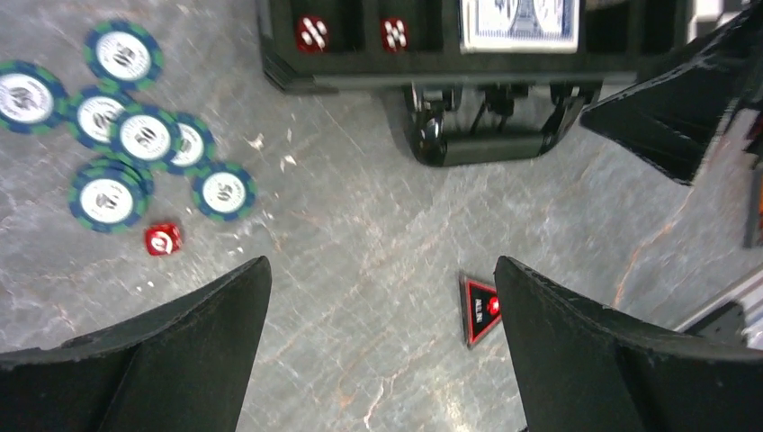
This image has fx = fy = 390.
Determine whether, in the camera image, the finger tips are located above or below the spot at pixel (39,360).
above
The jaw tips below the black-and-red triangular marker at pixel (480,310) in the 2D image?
no
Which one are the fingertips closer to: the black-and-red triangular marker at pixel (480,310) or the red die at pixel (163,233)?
the red die
